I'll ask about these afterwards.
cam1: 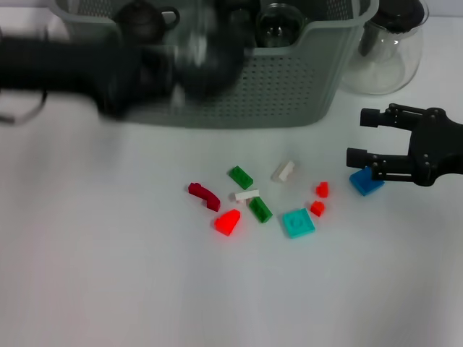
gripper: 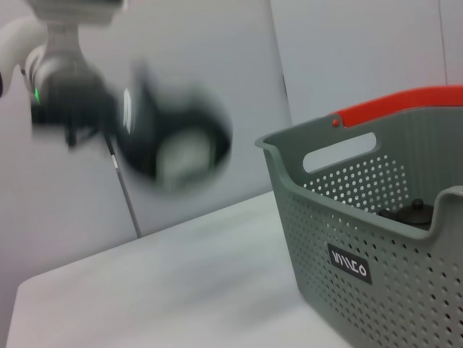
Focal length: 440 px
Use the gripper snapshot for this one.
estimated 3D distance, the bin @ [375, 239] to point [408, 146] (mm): 292
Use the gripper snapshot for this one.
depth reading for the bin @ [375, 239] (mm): 327
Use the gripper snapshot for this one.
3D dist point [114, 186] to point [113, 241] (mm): 110
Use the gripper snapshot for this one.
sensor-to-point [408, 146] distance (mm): 578
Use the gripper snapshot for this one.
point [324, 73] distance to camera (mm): 783
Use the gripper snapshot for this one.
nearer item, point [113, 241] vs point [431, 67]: point [431, 67]
